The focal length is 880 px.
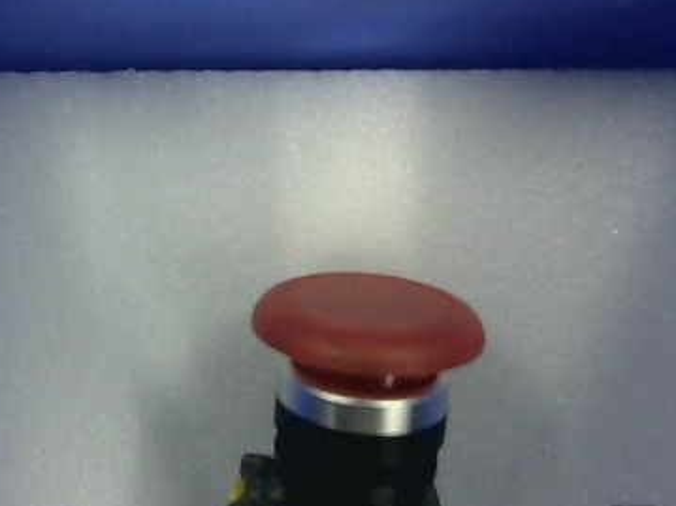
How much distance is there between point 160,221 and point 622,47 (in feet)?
0.301

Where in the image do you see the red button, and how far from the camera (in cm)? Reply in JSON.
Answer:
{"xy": [366, 330], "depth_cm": 14.4}

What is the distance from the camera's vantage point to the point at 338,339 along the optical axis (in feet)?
0.468

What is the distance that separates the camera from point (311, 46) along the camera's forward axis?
15.9 centimetres

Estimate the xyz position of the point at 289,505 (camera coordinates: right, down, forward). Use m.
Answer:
(-0.008, 0.043, 0.151)

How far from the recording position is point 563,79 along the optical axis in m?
0.166

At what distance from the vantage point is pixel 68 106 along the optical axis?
16.3cm

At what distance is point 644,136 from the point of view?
0.552ft

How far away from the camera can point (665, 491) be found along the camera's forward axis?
0.181m

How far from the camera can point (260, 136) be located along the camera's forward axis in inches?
6.53

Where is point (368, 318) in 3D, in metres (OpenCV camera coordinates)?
(0.005, 0.011, 0.148)

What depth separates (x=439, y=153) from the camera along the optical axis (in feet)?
0.551

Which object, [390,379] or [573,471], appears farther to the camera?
[573,471]

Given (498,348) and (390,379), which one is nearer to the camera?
(390,379)

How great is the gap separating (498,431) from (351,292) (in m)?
0.045

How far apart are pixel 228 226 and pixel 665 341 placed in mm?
88
